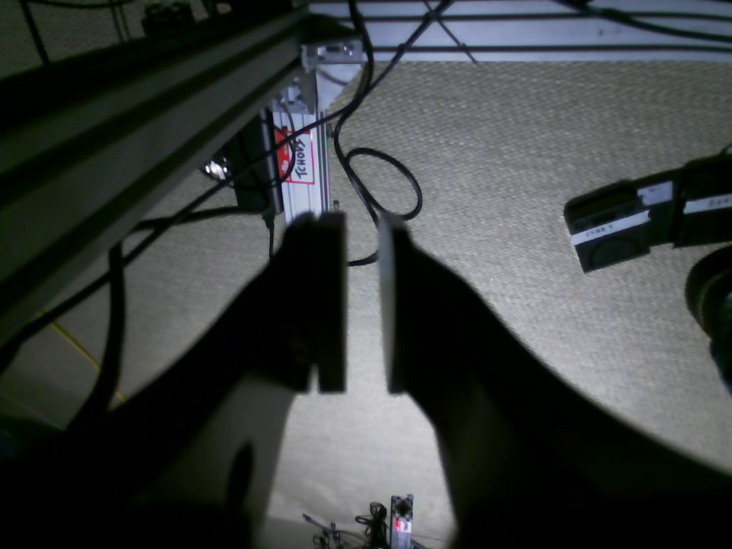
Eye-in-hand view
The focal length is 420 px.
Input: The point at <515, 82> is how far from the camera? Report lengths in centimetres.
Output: I'd estimate 62.9 centimetres.
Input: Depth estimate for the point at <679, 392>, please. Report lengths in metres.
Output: It's roughly 0.942 metres from the lens.
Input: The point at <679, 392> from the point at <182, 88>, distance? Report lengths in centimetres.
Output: Roughly 113.3 centimetres.
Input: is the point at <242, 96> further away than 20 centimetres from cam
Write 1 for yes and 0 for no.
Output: 1
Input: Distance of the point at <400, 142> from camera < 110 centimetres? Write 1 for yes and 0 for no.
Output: 1
